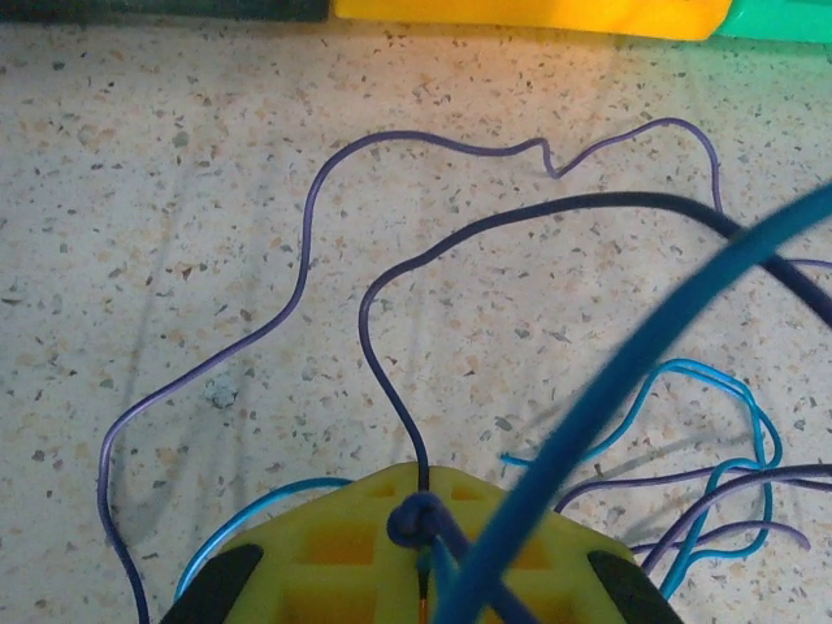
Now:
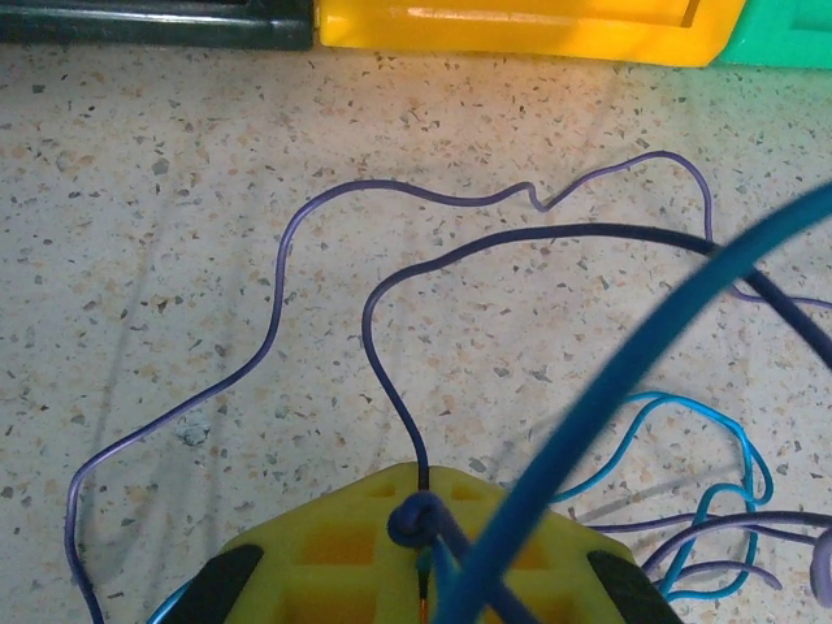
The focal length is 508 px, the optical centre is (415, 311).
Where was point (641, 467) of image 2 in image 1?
[663, 424]
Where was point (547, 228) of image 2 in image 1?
[559, 200]
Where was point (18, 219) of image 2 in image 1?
[42, 190]
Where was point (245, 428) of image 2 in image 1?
[272, 390]
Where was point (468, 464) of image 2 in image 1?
[494, 423]
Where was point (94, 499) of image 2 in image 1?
[125, 462]
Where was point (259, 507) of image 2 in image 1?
[289, 468]
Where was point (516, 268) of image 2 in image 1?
[532, 234]
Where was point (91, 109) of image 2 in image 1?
[111, 85]
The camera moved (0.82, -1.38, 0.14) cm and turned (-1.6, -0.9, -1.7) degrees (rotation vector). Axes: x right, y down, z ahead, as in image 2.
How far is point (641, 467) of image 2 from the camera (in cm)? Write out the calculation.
In image 1: (663, 424)
Lens distortion: small
With the camera's turn undone = (663, 424) rotated by (1.6, 0.9, 1.7) degrees = (668, 417)
Parallax in y = 417 − 467 = -50 px
Pixels from centre = 417 − 311 = 106 px
Depth = (focal length × move down − pixels from centre × move ahead) / parallax = (508 × (-1.38) − 106 × 0.14) / (-50) = (-701.04 − 14.84) / (-50) = -715.88 / (-50) = 14.3 cm
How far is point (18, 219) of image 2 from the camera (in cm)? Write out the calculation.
In image 1: (42, 190)
Lens distortion: small
With the camera's turn undone = (42, 190) rotated by (1.6, 0.9, 1.7) degrees = (55, 165)
Parallax in y = 165 − 219 = -54 px
Pixels from centre = 165 − 311 = -146 px
Depth = (focal length × move down − pixels from centre × move ahead) / parallax = (508 × (-1.38) − (-146) × 0.14) / (-54) = (-701.04 − (-20.44)) / (-54) = -680.6 / (-54) = 12.6 cm
